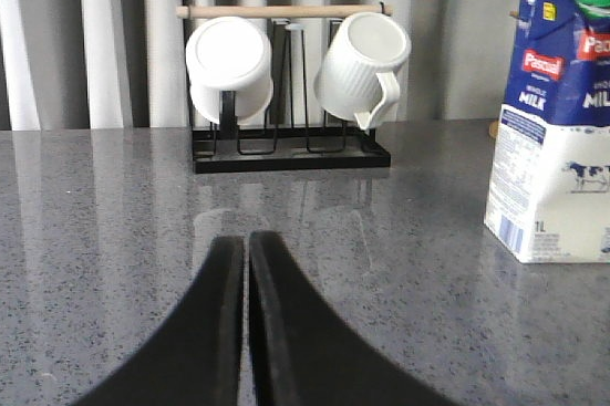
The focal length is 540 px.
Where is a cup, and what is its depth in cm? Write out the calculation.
Pixel: (358, 87)
Opposite edges: (341, 118), (390, 19)
Size in pixels = sqrt((390 - 341)^2 + (118 - 19)^2) = 110 px
Physical size: about 11.7 cm
Depth = focal length * physical size / size in pixels = 540 * 11.7 / 110 = 57.4 cm
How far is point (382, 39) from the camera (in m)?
0.552
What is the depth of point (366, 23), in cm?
55.8
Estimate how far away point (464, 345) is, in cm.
31.9
